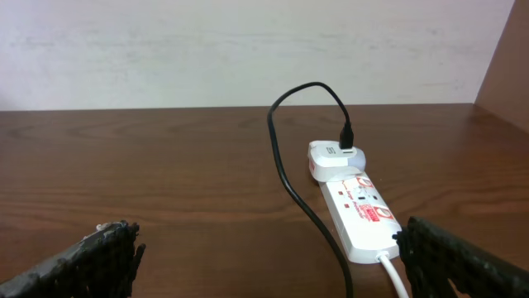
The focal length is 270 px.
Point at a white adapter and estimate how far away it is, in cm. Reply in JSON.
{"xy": [366, 223], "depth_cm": 28.7}
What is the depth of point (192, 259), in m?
0.278
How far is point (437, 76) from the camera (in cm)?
61.3
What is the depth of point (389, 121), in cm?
56.1
